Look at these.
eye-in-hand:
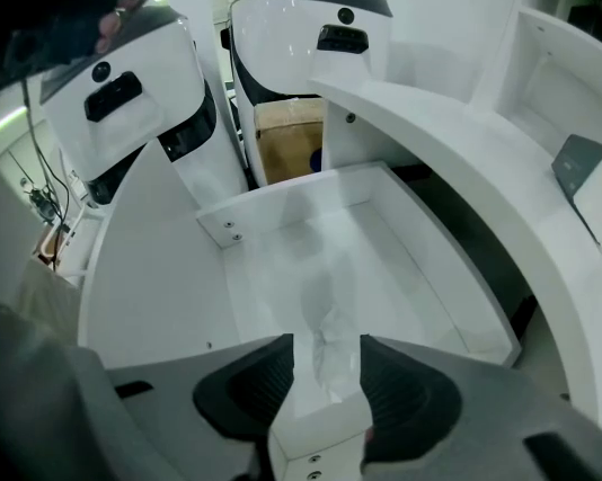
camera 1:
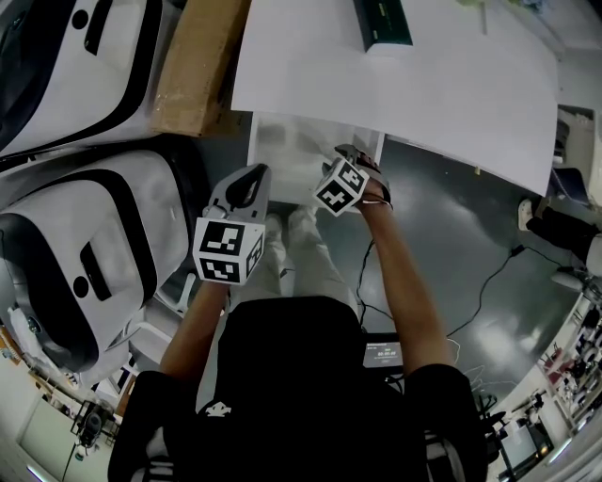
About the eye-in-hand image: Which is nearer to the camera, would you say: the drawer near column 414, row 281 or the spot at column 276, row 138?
the drawer near column 414, row 281
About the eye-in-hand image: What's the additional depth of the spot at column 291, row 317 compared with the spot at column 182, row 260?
about 0.055 meters
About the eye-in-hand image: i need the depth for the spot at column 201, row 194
about 0.586 meters
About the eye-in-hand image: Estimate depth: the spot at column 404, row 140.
about 0.081 meters
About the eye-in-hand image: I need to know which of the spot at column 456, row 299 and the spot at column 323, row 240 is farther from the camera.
the spot at column 323, row 240
